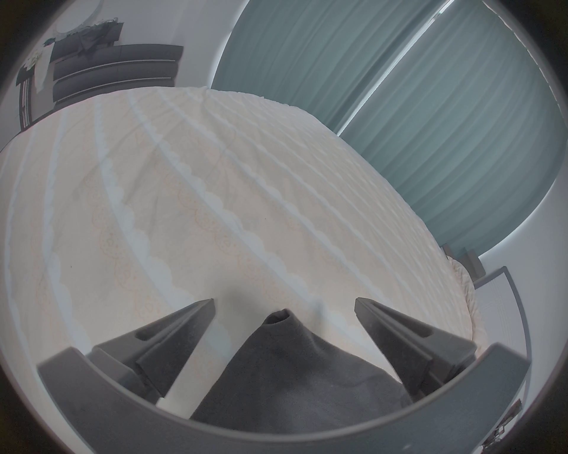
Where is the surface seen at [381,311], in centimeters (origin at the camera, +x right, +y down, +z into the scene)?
(5.2, 4.4, 6.6)

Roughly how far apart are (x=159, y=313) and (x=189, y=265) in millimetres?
40

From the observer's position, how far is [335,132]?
107.0 cm

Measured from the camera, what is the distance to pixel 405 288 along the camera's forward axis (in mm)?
231

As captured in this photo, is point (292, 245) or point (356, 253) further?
point (356, 253)

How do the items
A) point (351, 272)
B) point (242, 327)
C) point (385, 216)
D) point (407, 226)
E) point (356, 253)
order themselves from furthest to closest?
point (407, 226) → point (385, 216) → point (356, 253) → point (351, 272) → point (242, 327)

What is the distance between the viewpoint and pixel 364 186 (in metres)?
0.431

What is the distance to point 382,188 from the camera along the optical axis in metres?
0.570

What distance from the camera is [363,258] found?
0.211 metres

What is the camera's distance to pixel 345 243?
21.1 cm

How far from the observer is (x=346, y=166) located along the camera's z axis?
455 millimetres

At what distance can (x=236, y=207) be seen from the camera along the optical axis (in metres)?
0.153

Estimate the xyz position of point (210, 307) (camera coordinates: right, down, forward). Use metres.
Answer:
(-0.047, 0.052, 0.087)

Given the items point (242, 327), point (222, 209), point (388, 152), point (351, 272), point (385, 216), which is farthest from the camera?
point (388, 152)

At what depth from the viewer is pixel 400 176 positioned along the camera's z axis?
0.993m

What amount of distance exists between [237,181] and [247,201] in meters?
0.032

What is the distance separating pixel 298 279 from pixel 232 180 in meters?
0.134

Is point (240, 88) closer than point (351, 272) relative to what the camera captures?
No

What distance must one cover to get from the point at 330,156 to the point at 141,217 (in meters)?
0.472

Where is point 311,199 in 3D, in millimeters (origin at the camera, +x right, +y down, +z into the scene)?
(43, -43, 232)

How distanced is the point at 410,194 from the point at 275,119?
121.8 centimetres

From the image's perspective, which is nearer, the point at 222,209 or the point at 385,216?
the point at 222,209

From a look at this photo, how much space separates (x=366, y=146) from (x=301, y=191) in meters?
1.160
